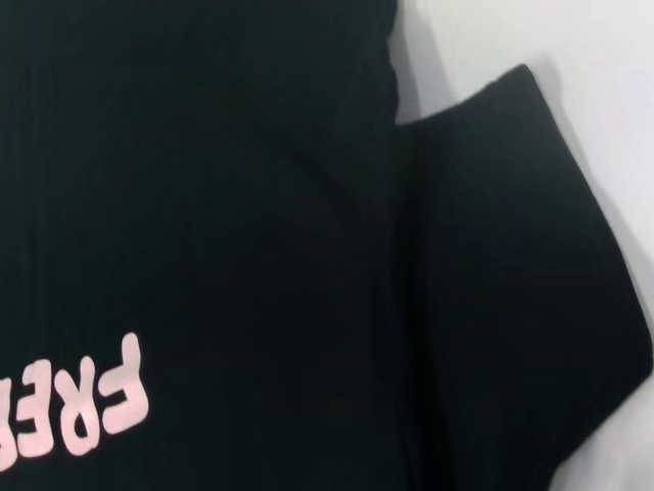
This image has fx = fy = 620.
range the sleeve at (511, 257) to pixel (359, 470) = 10.1 cm.
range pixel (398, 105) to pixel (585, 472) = 15.4 cm.
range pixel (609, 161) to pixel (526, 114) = 3.6 cm.
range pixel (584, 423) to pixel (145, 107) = 29.1 cm.
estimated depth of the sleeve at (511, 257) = 22.6 cm.
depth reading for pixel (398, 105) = 26.1 cm.
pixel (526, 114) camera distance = 23.4 cm.
